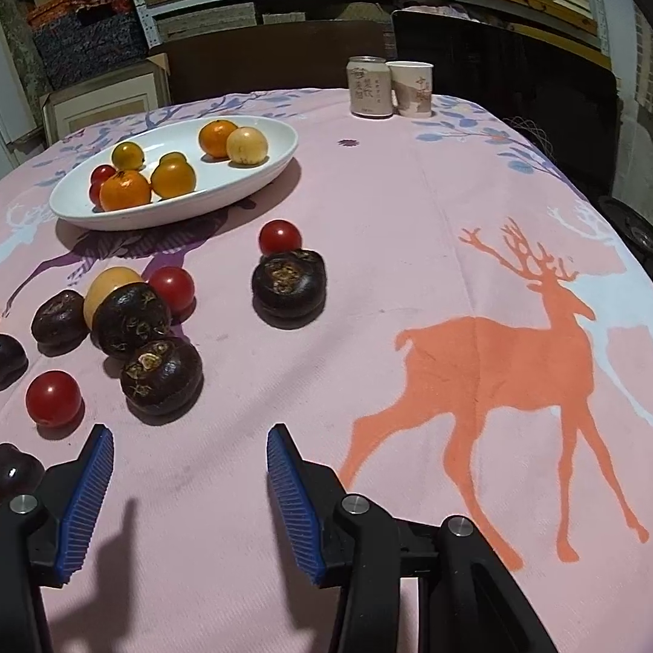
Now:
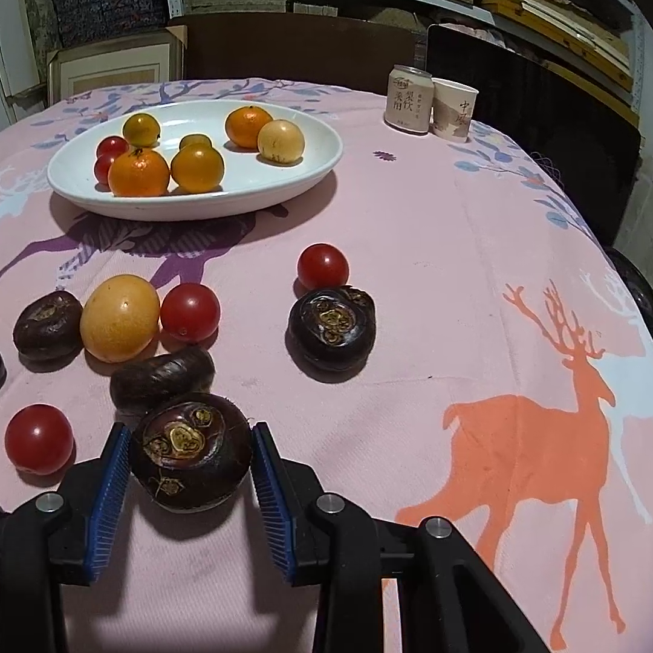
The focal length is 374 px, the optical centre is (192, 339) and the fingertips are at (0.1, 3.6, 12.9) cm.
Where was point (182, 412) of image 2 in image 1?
[149, 347]
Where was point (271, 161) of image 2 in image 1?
[240, 164]
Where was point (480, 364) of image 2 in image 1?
[433, 295]
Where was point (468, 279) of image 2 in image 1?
[422, 230]
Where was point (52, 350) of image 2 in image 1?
[63, 333]
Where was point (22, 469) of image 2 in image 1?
[39, 422]
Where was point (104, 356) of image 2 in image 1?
[104, 332]
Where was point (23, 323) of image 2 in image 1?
[39, 317]
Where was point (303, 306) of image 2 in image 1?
[260, 269]
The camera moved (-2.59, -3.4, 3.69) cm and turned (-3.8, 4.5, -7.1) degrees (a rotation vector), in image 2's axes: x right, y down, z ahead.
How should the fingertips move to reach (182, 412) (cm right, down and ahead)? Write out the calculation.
Match in image 1: (149, 347)
Lens distortion: small
With the camera's turn undone = (149, 347) rotated by (3.8, -4.5, 7.1) degrees = (120, 315)
Parallax in y = 315 − 412 = -97 px
Pixels from centre = 315 − 339 = -24 px
Depth = (focal length × move down − pixels from centre × move ahead) / parallax = (374 × (-3.4) − (-24) × 3.69) / (-97) = (-1271.6 − (-88.56)) / (-97) = -1183.04 / (-97) = 12.2 cm
Right of the camera = (x − centre x) × depth / focal length = (182 − 192) × 12.2 / 374 = -0.3 cm
Down from the camera = (y − centre y) × depth / focal length = (412 − 339) × 12.2 / 374 = 2.4 cm
From the fingertips = (right, down, depth) − fingertips = (-0.3, 2.4, 12.2) − (0.1, 3.6, 12.9) = (-0.4, -1.2, -0.7) cm
Would closing now pinch that exact spot? maybe
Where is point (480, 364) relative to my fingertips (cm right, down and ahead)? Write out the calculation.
Match in image 1: (433, 295)
Lens distortion: too large to triangulate
Depth ≈ 15.5 cm
Right of the camera ≈ 15.4 cm
Down from the camera ≈ 1.4 cm
From the fingertips = (right, down, depth) − fingertips = (15.4, 1.4, 15.5) − (0.1, 3.6, 12.9) = (15.3, -2.2, 2.6) cm
Would closing now pinch that exact spot? no
